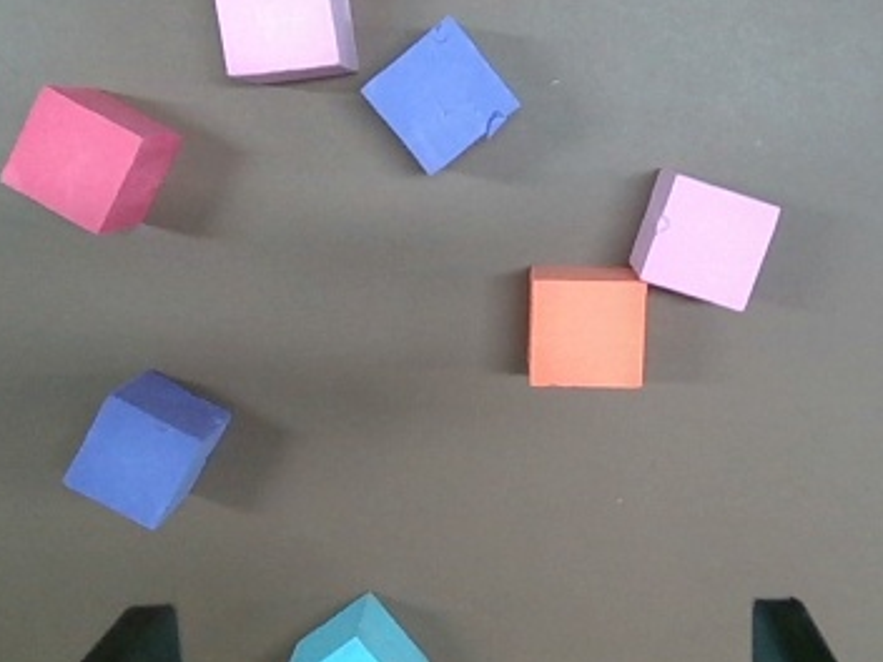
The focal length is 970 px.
gripper advance to level with the pink block at pixel (89, 156) - 36.2 centimeters.
the pink block at pixel (89, 156) in-plane fingertip correction - 22.1 centimeters to the left and 7.3 centimeters up.
the orange block at pixel (590, 312) fingertip range - 36.3 centimeters.
Vertical direction from the tool axis to the purple block at pixel (703, 244) in wrist view - Up.
the purple block at pixel (703, 244) horizontal side vs hand - Right.
